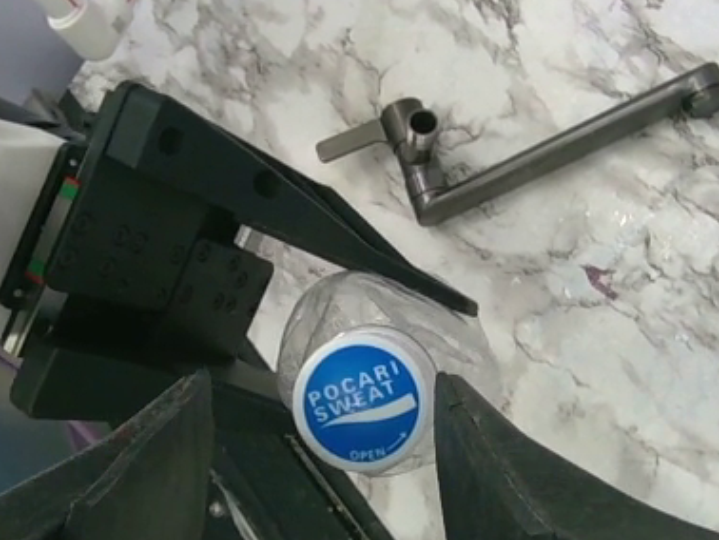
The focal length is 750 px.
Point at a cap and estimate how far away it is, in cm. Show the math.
Pixel: (364, 390)
Edges: (357, 470), (367, 327)
Apparent size = √((367 − 357)² + (470 − 327)²) = 143 px
Real size ≈ 2.9 cm
Depth = focal length × real size ÷ apparent size = 750 × 2.9 ÷ 143 = 15.2 cm
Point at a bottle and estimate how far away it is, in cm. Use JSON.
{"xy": [368, 345], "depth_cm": 15.3}
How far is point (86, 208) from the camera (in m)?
0.201
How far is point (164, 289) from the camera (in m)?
0.235
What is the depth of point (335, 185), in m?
0.551
